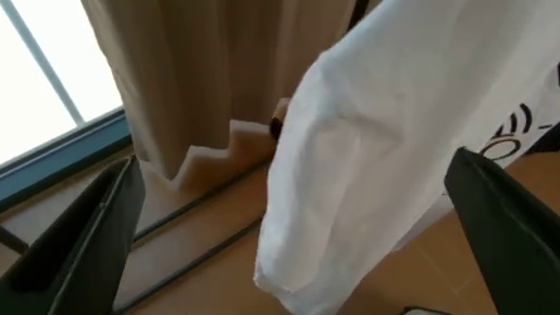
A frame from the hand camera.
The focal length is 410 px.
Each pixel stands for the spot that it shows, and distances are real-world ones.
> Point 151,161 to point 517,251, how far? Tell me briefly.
About 119.6 cm, straight-line.
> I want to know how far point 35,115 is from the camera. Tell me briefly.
Looks like 113.5 cm.
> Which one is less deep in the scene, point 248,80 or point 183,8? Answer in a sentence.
It's point 183,8.
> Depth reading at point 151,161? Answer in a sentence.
It's 121.6 cm away.
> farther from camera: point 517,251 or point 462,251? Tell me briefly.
Point 462,251.
